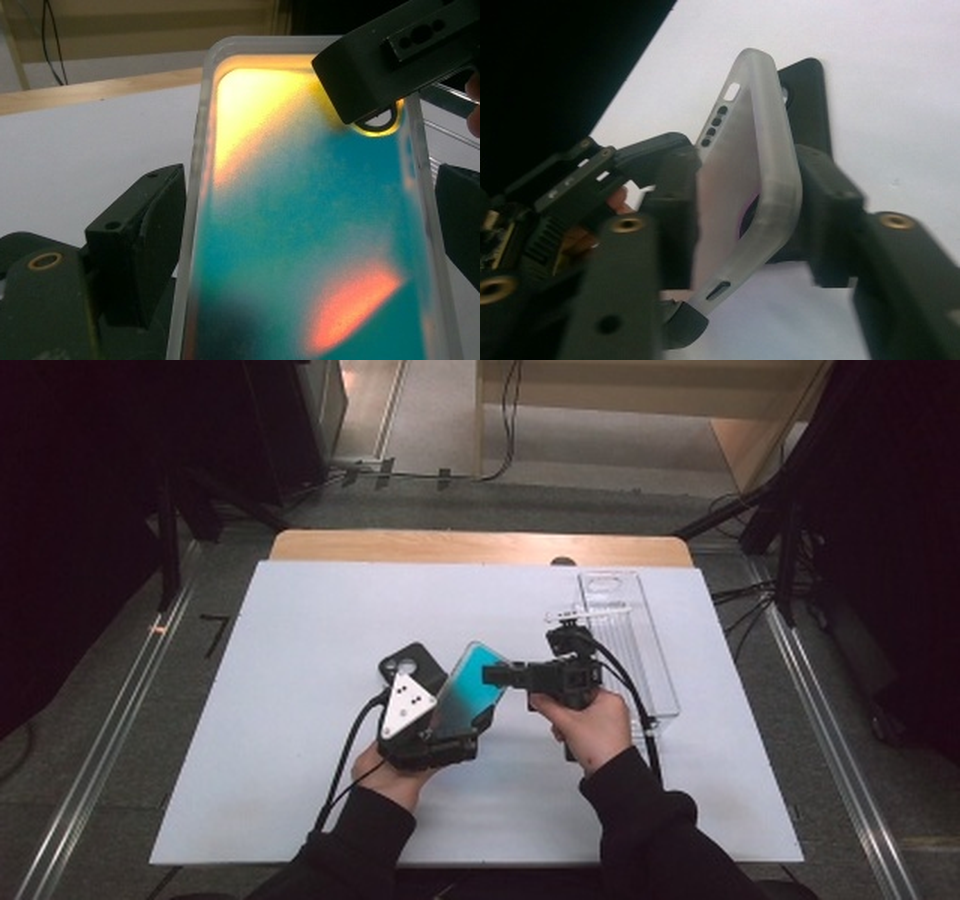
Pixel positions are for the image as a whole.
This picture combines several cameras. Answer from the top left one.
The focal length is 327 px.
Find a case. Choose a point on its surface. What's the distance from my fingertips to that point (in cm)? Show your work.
Where the fingertips would meet: pixel (305, 185), depth ≈ 11.2 cm
Case: pixel (311, 226), depth ≈ 8.5 cm
Ahead = object depth - fingertip depth = 8.5 - 11.2 = -2.7 cm
Right of the fingertips ≈ -0.1 cm
Down from the fingertips ≈ 1.0 cm
Total distance = √(ahead² + right² + down²) = √((-2.7)² + (-0.1)² + 1.0²) = 2.9 cm
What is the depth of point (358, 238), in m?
0.08
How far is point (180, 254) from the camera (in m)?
0.08
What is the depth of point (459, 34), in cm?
9.0
